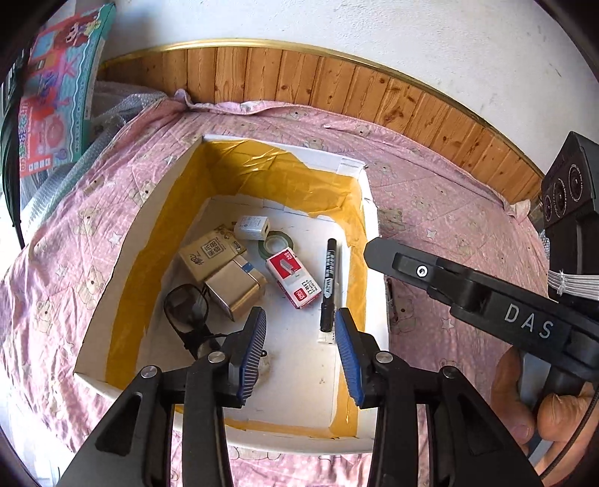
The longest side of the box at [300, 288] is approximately seven centimetres.
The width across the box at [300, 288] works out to four centimetres.
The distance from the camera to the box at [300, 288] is twenty-eight centimetres.
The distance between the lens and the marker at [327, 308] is twenty-seven centimetres.
